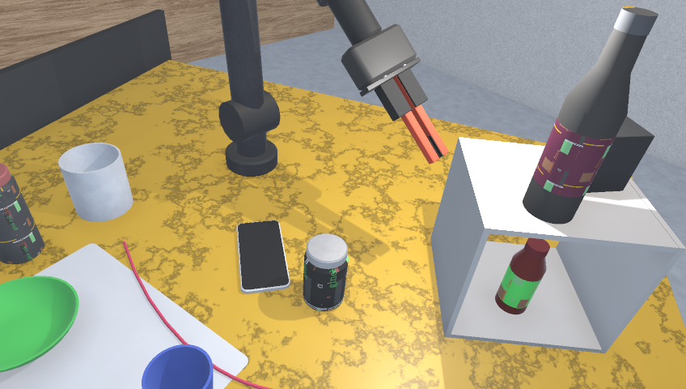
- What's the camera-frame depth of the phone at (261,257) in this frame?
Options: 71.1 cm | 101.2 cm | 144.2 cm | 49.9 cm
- 71.1 cm
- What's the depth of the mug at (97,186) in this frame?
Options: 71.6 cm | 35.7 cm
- 71.6 cm
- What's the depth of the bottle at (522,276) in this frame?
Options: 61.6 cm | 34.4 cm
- 61.6 cm
